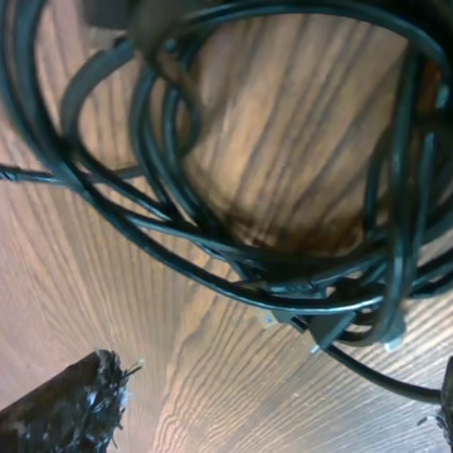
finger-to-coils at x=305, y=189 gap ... 2.6 inches
